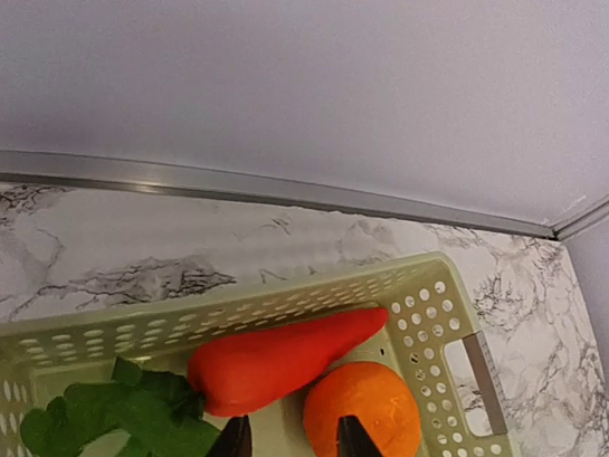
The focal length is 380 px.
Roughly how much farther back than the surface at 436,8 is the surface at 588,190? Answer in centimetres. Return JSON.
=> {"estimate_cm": 31}
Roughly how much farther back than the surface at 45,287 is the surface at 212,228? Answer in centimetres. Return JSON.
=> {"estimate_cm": 8}
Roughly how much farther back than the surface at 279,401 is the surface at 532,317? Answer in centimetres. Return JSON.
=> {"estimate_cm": 21}
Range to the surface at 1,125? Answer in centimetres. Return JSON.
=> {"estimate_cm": 21}
